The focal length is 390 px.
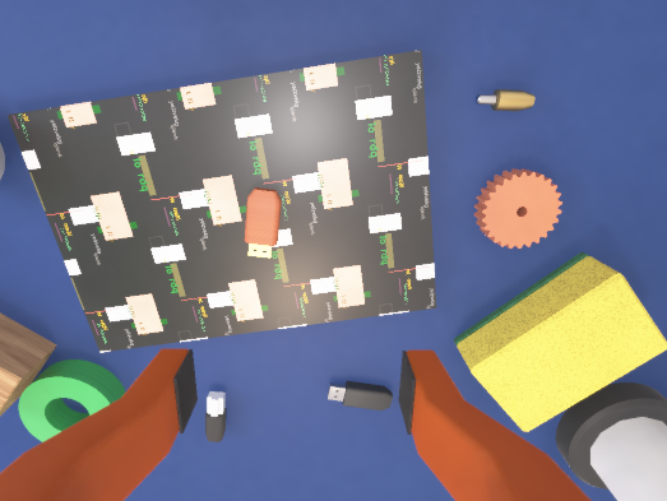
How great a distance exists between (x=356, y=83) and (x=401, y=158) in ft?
0.16

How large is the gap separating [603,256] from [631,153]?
0.07 metres

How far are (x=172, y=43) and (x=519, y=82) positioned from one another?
200 mm

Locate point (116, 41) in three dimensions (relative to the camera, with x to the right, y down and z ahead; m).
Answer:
(-0.121, -0.117, 0.211)

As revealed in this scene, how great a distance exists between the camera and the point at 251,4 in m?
0.21

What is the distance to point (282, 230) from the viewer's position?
244mm

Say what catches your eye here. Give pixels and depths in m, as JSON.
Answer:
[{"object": "plug", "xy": [262, 221], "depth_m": 0.232}, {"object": "gear", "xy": [518, 208], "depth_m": 0.242}, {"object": "sponge", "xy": [560, 341], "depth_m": 0.250}, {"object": "book", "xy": [193, 180], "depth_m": 0.230}]

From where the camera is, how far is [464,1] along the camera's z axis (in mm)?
211

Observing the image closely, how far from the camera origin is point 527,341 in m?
0.25

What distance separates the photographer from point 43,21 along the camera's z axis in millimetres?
206

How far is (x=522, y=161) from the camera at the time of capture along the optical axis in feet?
0.80

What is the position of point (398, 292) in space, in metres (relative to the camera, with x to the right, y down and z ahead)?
(0.043, 0.028, 0.263)

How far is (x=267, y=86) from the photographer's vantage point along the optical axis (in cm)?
21.3

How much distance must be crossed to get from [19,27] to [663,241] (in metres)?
0.42

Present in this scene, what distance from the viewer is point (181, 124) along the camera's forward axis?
0.22m
